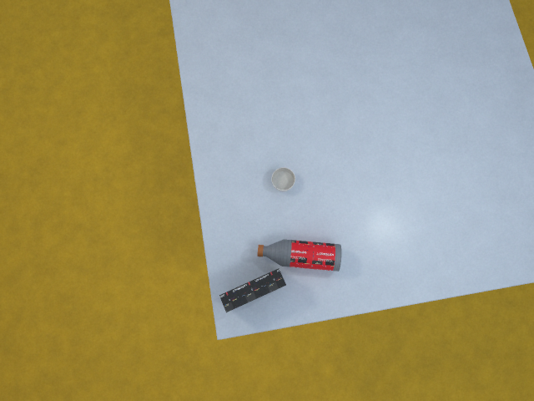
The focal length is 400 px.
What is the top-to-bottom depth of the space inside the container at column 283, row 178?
roughly 2.4 cm

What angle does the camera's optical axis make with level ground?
roughly 77 degrees

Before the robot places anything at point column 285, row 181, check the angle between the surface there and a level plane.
roughly 0 degrees

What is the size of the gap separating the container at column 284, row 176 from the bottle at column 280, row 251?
roughly 12.7 cm

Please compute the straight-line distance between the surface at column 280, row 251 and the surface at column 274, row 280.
roughly 7.9 cm

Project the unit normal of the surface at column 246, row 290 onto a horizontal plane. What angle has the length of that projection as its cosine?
roughly 90 degrees

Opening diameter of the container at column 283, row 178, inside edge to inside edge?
roughly 5.9 cm

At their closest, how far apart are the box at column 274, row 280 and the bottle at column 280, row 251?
roughly 1.0 cm

